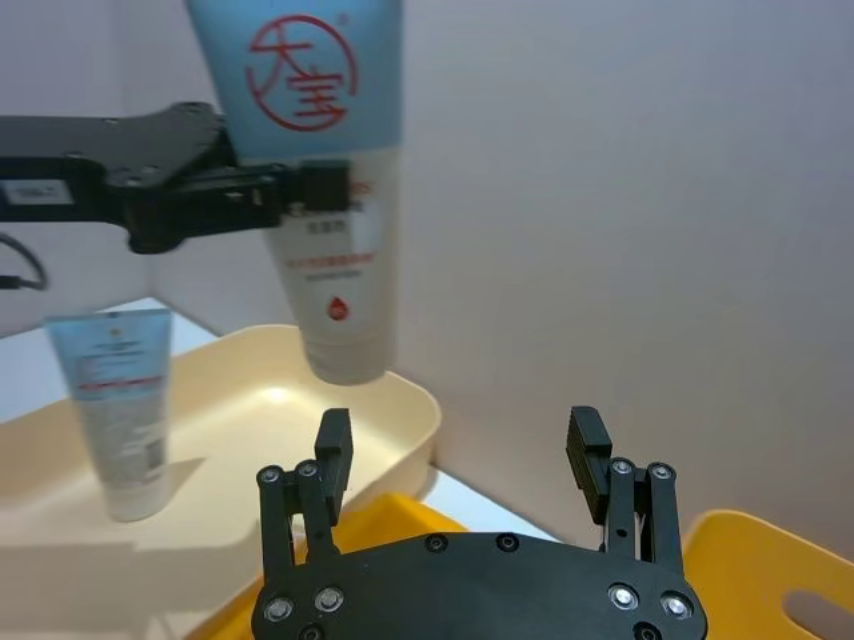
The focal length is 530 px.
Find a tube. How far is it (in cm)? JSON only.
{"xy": [114, 354], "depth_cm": 36.9}
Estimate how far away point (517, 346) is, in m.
0.417
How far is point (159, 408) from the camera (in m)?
0.401
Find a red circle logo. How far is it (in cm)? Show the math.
Pixel: (300, 74)
Edge pixels: (249, 47), (352, 98)
Span in the image = √((352 − 249)² + (98 − 47)²) = 115 px
True span ≈ 3.5 cm
Distance = focal length × true span ÷ span in the image = 530 × 3.5 ÷ 115 = 16.1 cm
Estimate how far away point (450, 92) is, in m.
0.384
